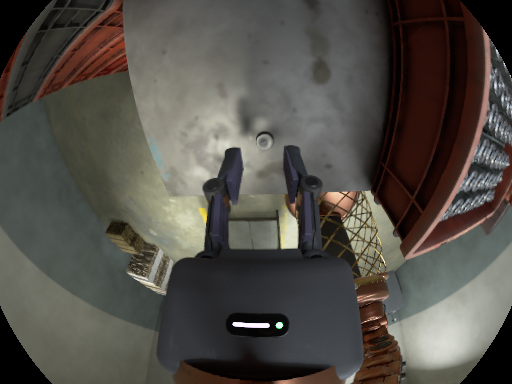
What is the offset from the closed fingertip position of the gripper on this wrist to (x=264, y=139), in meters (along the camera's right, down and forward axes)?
(0.003, -0.035, 0.034)

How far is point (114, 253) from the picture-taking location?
193.2cm

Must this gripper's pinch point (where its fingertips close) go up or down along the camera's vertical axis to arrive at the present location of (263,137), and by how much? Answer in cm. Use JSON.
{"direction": "up", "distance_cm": 3.6}

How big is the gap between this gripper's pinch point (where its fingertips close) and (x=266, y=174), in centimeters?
7.3

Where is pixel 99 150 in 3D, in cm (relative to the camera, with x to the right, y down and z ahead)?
(-142.9, -37.9, 103.8)

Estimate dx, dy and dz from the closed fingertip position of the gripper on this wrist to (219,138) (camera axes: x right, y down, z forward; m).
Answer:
(-0.046, -0.040, 0.043)

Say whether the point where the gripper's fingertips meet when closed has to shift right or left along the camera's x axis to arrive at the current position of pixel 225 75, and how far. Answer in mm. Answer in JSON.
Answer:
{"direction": "left", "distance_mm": 35}

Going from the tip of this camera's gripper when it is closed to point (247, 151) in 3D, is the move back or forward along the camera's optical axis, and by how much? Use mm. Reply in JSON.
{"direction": "forward", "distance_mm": 53}

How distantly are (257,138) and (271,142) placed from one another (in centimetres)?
1.5

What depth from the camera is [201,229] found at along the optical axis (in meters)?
1.624

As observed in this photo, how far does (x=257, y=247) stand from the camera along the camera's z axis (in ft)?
5.323

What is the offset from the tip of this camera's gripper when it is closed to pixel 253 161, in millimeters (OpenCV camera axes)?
(-8, -16, 61)

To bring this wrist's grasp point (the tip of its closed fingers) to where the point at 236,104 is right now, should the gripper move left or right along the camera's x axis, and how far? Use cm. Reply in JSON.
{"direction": "left", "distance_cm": 2.5}

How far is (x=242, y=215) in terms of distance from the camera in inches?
57.53

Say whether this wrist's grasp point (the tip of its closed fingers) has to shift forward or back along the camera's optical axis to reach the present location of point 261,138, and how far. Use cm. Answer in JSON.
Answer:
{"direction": "forward", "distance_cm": 3.3}

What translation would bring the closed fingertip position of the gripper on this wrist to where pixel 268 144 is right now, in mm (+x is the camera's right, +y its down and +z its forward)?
(8, -30, 37)

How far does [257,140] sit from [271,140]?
0.015m

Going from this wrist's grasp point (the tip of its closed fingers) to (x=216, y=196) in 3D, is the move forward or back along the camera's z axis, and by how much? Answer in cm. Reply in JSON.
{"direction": "back", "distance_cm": 3.7}

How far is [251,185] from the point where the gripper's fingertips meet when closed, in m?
0.085

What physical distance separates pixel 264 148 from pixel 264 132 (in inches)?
0.68
